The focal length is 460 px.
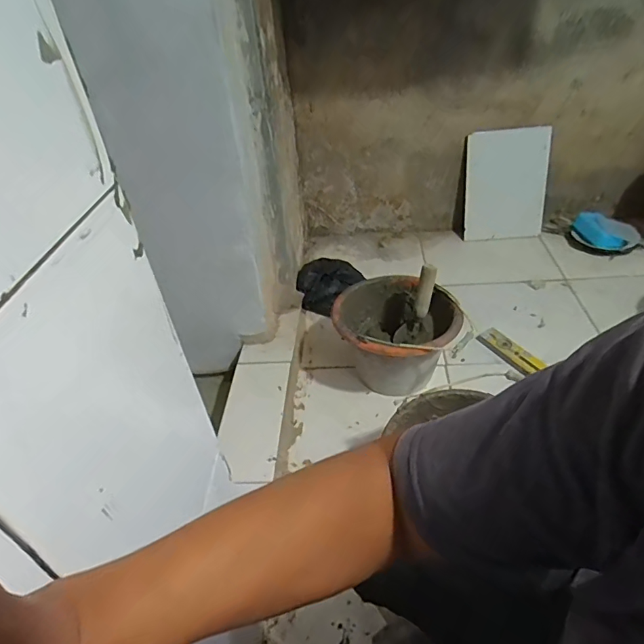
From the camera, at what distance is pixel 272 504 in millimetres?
272

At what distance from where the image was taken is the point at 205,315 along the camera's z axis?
124.6 cm

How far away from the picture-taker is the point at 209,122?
3.052ft

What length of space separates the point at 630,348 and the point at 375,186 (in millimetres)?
1470

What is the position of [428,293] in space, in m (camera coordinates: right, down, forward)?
(0.240, -0.064, 1.033)

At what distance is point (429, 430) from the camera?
30.6cm

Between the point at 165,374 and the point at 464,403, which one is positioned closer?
the point at 165,374

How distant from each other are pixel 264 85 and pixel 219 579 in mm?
1034

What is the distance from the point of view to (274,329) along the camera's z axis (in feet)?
4.322

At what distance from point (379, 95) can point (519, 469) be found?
4.249 ft

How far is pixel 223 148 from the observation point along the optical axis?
3.182 ft

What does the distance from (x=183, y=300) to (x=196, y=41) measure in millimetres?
615

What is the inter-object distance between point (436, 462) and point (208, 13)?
85.2 cm

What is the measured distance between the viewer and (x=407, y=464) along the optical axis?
295mm

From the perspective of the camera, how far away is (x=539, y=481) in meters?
0.232

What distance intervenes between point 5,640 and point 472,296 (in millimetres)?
1308

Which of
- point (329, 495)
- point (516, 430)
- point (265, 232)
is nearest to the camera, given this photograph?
point (516, 430)

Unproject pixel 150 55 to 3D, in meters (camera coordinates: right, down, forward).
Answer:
(-0.316, -0.490, 0.839)

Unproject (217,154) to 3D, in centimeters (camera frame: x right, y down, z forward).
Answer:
(-22.4, -35.9, 97.8)

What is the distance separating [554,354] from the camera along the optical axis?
1276mm

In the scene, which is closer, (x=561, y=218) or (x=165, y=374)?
(x=165, y=374)

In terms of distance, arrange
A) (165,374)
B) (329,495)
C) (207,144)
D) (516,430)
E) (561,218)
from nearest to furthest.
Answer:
(516,430)
(329,495)
(165,374)
(207,144)
(561,218)

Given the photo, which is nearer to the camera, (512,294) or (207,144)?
(207,144)
